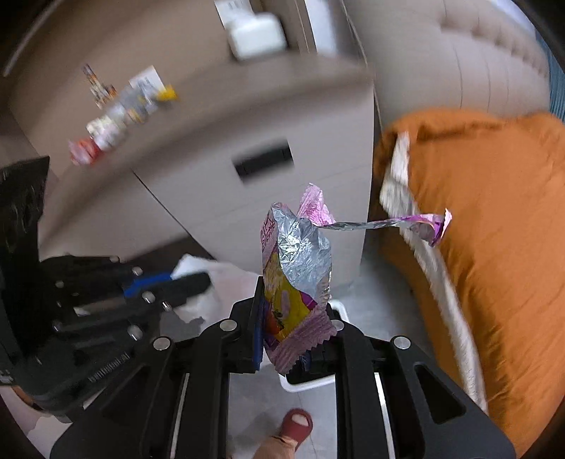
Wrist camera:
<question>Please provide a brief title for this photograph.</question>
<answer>Gripper Holding a Wrapper</answer>
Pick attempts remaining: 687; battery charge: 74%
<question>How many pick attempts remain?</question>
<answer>There are 687 pick attempts remaining.</answer>
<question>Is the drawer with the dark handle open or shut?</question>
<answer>Shut</answer>
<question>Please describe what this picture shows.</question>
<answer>A black gripper holds a crumpled, shiny, multicoloured wrapper above a grey floor, between white furniture with a cluttered top and a bed with orange bedding.</answer>
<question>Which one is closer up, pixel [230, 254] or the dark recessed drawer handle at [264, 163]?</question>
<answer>dark recessed drawer handle at [264, 163]</answer>
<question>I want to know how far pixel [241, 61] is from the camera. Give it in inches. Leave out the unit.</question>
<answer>11.3</answer>
